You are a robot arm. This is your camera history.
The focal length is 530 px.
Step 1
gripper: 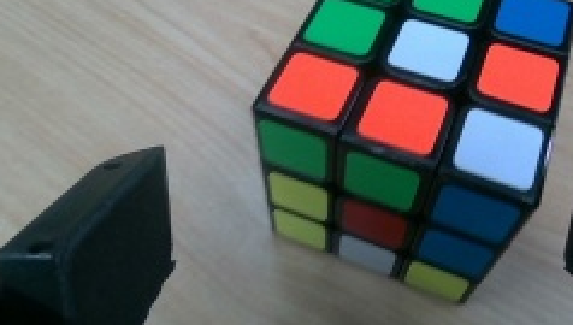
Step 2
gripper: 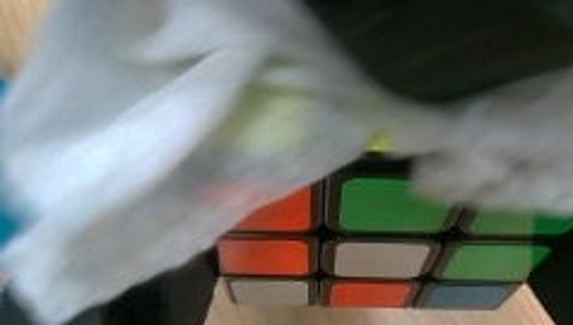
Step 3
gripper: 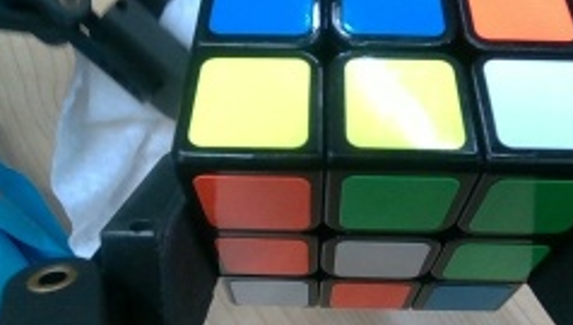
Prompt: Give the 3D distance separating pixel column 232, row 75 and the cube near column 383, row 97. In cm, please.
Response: The distance is about 1.8 cm.

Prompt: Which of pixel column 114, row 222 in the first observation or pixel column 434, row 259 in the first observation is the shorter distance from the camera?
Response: Pixel column 114, row 222 in the first observation is closer to the camera.

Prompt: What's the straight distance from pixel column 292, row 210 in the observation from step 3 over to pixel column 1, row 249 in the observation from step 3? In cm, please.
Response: Straight line: 13.1 cm.

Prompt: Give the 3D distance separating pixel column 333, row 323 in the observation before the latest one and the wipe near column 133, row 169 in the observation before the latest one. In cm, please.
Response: approx 12.1 cm

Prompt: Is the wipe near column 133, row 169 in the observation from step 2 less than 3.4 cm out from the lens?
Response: No.

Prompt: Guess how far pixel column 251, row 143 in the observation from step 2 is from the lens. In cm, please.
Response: It's 6.1 cm away.

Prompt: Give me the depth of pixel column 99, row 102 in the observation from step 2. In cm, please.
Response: It's about 6.2 cm away.

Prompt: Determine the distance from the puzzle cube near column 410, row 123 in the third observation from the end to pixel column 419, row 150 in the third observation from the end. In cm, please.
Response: I get 0.6 cm.

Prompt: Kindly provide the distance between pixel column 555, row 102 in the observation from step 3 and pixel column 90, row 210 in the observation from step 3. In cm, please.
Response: Straight line: 15.0 cm.

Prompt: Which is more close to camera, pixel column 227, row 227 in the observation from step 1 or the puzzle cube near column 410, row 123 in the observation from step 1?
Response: It looks like the puzzle cube near column 410, row 123 in the observation from step 1 is nearer.

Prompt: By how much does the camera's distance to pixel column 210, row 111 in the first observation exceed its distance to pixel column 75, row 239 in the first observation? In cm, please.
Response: Something like 10.4 cm.

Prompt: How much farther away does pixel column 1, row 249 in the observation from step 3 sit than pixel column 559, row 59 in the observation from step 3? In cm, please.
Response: Roughly 10.0 cm farther from the camera.

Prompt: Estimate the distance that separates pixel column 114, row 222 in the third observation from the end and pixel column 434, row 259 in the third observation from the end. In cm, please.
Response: Close to 7.2 cm.

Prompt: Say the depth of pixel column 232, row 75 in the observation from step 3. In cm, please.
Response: Around 6.1 cm.

